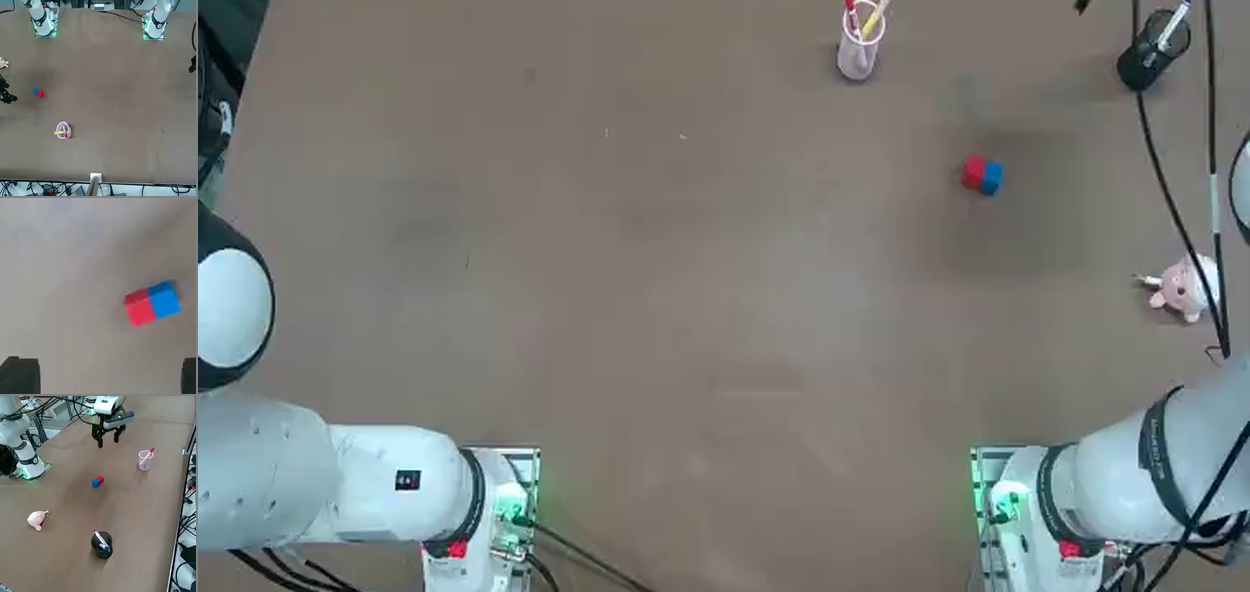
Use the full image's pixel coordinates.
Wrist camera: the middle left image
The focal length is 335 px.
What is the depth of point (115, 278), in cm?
48.1
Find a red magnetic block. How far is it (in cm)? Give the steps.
Position in the image: (139, 308)
Endpoints: (134, 292), (143, 324)
Apparent size = √((143 − 134)² + (324 − 292)²) = 33 px
Actual size ≈ 4.5 cm
Distance = focal length × actual size / apparent size = 335 × 4.5 / 33 = 45.7 cm
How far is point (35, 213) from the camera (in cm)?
45.2
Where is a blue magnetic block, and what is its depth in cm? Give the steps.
Position in the image: (164, 298)
Endpoints: (159, 283), (169, 313)
Apparent size = √((169 − 159)² + (313 − 283)²) = 32 px
Actual size ≈ 4.4 cm
Distance = focal length × actual size / apparent size = 335 × 4.4 / 32 = 46.1 cm
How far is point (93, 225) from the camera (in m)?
0.46
